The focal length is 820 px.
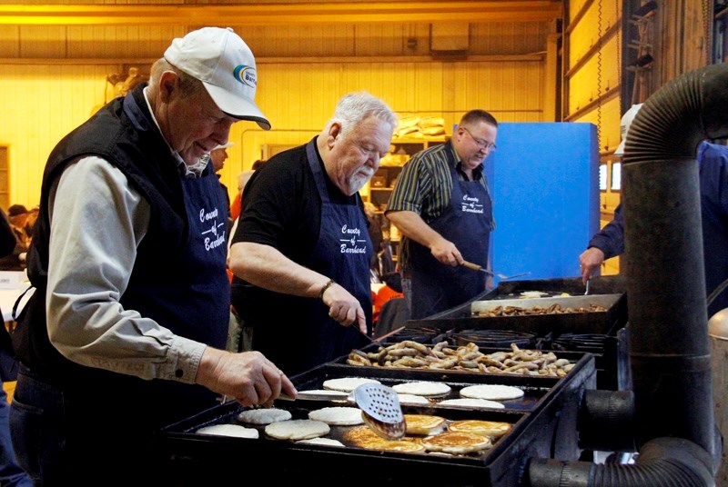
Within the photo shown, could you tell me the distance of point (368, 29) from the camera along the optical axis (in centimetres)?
1303

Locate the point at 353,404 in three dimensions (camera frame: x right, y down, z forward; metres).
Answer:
(-0.03, 0.40, 2.01)

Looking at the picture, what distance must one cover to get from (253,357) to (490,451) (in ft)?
1.63

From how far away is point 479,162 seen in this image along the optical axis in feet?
16.4

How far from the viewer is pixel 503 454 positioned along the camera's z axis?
4.82ft

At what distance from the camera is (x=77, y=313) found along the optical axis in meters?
1.56

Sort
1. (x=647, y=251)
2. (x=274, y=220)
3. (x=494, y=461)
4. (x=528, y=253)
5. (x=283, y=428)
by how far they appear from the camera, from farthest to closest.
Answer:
(x=528, y=253)
(x=274, y=220)
(x=647, y=251)
(x=283, y=428)
(x=494, y=461)

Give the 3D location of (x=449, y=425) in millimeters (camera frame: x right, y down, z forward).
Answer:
(195, 418, 1876)

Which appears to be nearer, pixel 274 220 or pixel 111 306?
pixel 111 306

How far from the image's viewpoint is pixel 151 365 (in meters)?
1.59

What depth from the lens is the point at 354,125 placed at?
2.87 m

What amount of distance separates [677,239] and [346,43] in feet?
37.8

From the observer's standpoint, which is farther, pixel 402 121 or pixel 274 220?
pixel 402 121

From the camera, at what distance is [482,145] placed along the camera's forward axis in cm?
488

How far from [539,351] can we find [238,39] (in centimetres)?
158

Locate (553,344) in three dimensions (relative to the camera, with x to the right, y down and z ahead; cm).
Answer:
(72, 39, 312)

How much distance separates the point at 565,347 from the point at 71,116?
1216 centimetres

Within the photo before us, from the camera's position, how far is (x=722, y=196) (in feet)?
12.5

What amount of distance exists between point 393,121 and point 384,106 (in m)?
0.08

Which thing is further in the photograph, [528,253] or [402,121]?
[402,121]

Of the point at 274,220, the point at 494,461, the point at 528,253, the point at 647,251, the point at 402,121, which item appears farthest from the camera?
the point at 402,121

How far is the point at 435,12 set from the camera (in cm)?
1152

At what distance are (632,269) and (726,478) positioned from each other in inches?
55.0
